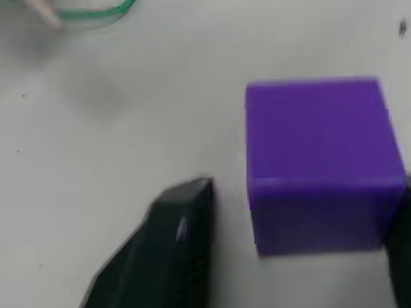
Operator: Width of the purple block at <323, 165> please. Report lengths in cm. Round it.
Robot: 3cm, roughly.
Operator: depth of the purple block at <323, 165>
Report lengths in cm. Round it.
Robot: The camera is 8cm from the purple block at <323, 165>.
